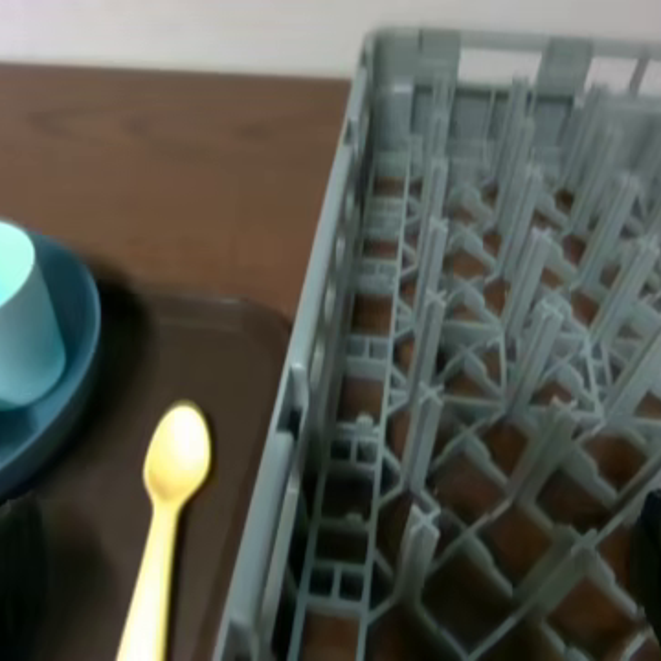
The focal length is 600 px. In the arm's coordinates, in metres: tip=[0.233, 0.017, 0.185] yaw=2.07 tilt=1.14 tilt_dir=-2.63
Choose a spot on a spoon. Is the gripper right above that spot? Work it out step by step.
Spoon: pixel (179, 447)
Spot straight below the gripper: below the picture
Gap right in the picture ≈ -0.085 m
Gap up in the picture ≈ 0.120 m
Picture right, in the arm's axes = (cos(yaw), sin(yaw)) = (cos(2.07), sin(2.07)) = (-0.479, 0.878)
Picture up, in the arm's axes = (-sin(yaw), cos(yaw)) = (-0.878, -0.479)
Move = gap right × picture right + gap up × picture up = -0.085 × (-0.479, 0.878) + 0.120 × (-0.878, -0.479) = (-0.065, -0.132) m
New position = tip + move = (0.233, 0.017) + (-0.065, -0.132) = (0.168, -0.115) m
Distance to move = √((-0.065)² + (-0.132)²) = 0.147 m
Lined up (within 0.02 m)? 0.147 ≥ 0.02, so no
